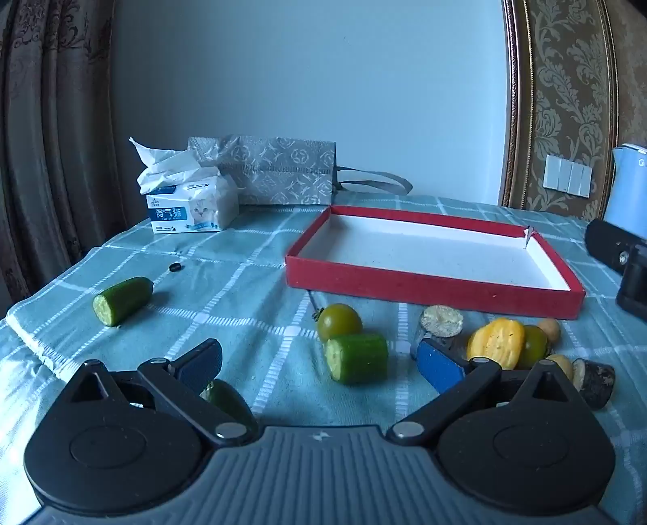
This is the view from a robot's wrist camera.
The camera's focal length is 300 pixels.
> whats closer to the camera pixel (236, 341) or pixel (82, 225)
pixel (236, 341)
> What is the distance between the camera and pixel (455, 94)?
64.1 cm
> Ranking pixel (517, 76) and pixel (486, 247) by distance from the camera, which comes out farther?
pixel (517, 76)
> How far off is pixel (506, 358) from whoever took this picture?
17.4 cm
